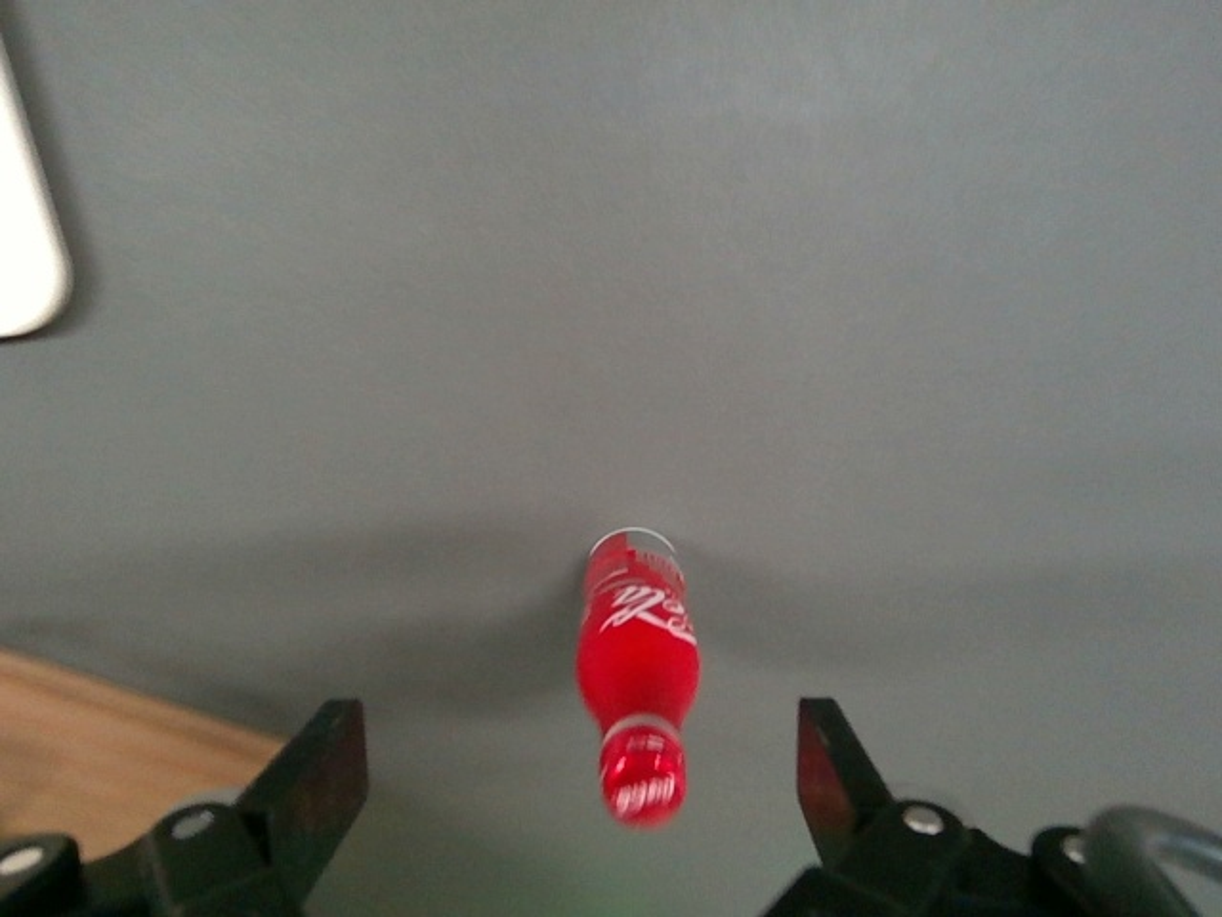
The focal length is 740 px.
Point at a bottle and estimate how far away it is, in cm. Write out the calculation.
Location: (638, 658)
Endpoints: (577, 678), (697, 678)
Size in pixels = 697 - 577 = 120 px
Real size ≈ 4.7 cm
Depth = focal length × real size / size in pixels = 740 × 4.7 / 120 = 29.0 cm
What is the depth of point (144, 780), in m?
0.368
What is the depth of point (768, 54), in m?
0.356
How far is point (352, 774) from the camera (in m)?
0.138
